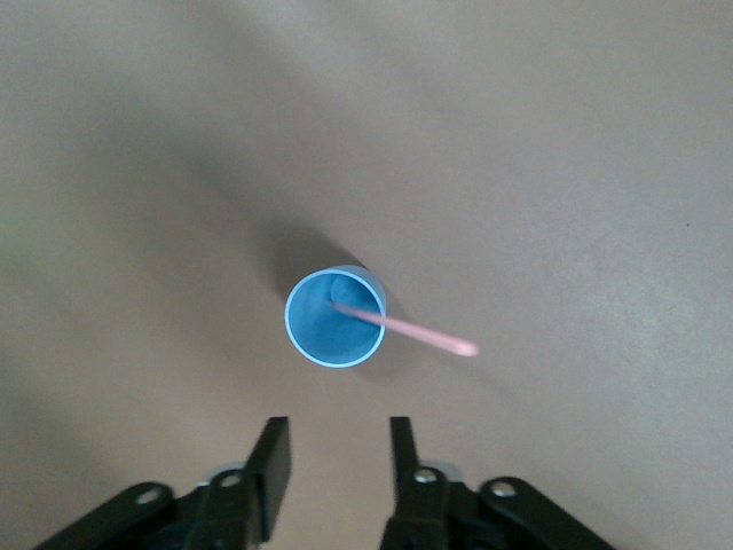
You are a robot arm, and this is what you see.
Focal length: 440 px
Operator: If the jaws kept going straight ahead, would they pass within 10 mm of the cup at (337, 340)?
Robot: no
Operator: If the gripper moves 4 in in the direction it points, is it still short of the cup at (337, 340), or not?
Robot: yes
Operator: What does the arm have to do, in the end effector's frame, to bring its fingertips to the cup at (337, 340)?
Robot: 15 mm left, then 21 mm down, then 219 mm forward
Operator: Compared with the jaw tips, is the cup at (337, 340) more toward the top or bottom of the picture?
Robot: top
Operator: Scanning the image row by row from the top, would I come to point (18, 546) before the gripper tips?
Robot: no
